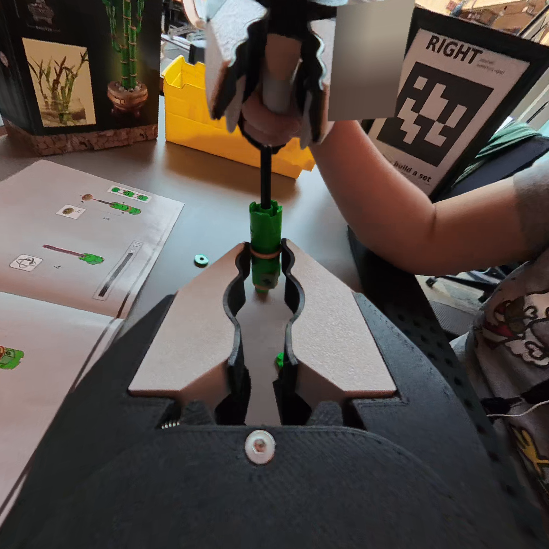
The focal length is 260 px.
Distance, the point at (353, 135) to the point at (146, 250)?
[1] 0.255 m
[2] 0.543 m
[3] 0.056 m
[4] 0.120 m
1
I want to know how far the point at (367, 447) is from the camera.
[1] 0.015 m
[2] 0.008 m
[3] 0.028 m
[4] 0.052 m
4
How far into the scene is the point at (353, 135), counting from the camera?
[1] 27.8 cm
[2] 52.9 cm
1
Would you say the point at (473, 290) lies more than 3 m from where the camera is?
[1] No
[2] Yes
1
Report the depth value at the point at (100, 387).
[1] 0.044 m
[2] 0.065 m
2
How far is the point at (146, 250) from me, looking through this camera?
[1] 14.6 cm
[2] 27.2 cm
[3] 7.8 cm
2
